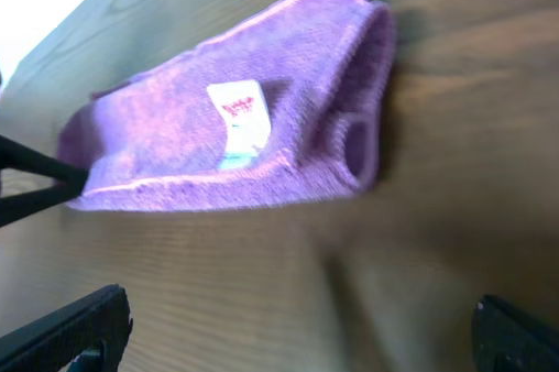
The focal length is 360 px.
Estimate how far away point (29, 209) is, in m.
0.26
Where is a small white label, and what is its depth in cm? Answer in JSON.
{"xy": [236, 96], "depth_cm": 14.0}
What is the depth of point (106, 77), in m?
0.38
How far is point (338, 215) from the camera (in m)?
0.14
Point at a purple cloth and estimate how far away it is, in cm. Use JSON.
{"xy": [311, 47], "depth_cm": 14.3}
